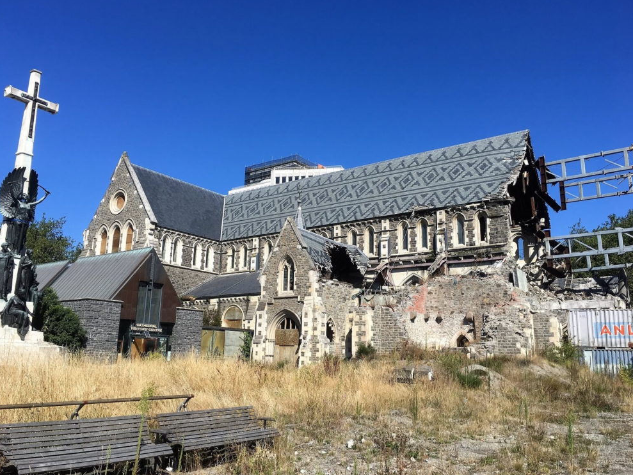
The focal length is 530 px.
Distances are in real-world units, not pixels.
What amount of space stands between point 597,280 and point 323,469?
28.2 metres

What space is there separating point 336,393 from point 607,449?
5.55 metres

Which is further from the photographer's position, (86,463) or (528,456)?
(528,456)

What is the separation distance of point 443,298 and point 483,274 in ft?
7.05

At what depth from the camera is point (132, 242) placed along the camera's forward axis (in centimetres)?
3541

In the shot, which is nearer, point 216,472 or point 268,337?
point 216,472

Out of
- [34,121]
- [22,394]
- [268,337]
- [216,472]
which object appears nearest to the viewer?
[216,472]

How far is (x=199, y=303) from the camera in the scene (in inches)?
1350

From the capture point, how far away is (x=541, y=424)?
10832mm

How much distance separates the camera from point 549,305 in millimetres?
25173

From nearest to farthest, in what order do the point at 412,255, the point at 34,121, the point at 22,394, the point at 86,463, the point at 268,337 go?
the point at 86,463 < the point at 22,394 < the point at 34,121 < the point at 268,337 < the point at 412,255

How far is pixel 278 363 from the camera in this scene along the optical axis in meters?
21.8

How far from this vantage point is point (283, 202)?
4019 centimetres

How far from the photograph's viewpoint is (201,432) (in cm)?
764

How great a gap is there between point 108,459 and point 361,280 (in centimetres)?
2163

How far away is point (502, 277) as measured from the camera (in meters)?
23.2

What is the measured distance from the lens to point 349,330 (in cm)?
2483

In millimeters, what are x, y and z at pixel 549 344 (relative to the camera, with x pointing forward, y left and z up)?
(22341, -9876, -4519)

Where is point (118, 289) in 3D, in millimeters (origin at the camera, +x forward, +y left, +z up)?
(21217, 7974, -2079)

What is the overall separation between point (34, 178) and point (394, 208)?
72.1 feet

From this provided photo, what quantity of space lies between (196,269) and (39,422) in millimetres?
32306

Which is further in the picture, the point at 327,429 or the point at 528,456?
the point at 327,429

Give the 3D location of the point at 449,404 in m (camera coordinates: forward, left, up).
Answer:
(12.21, -3.09, -3.87)
